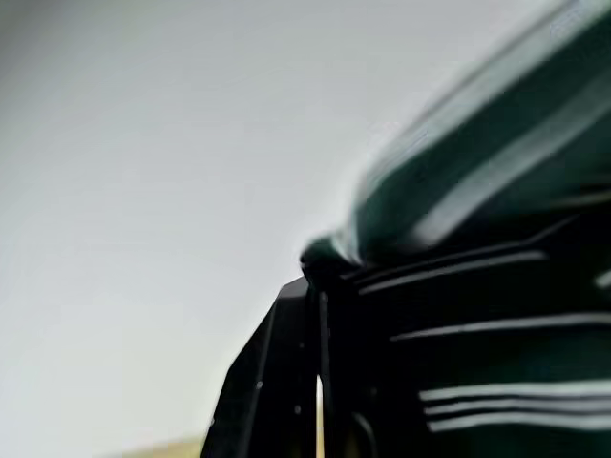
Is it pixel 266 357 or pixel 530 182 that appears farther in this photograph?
pixel 530 182

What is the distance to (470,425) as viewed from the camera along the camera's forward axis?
0.144 metres

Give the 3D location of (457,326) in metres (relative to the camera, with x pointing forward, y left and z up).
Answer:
(0.137, -0.070, -0.038)

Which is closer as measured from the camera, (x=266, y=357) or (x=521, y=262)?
(x=266, y=357)

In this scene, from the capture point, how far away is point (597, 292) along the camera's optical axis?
0.129 m

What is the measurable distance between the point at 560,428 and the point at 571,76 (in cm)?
16.2

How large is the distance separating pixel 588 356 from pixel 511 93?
127 mm

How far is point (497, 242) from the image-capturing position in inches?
5.23

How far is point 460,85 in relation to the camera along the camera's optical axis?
0.166 meters

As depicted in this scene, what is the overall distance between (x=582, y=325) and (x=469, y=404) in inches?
2.50

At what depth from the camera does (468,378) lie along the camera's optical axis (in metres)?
0.142

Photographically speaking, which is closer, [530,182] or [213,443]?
[213,443]

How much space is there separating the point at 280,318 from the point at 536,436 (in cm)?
15.4

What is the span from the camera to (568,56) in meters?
0.125

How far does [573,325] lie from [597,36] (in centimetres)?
12.9

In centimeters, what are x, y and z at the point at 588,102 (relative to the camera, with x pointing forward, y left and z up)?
(12.2, -12.0, 6.2)

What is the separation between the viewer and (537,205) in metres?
0.128

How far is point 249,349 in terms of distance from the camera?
0.224 feet

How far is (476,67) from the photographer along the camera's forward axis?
0.161 metres

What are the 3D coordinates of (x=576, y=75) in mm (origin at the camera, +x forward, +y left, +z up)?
(123, -116, 74)

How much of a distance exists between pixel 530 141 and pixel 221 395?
0.506 feet
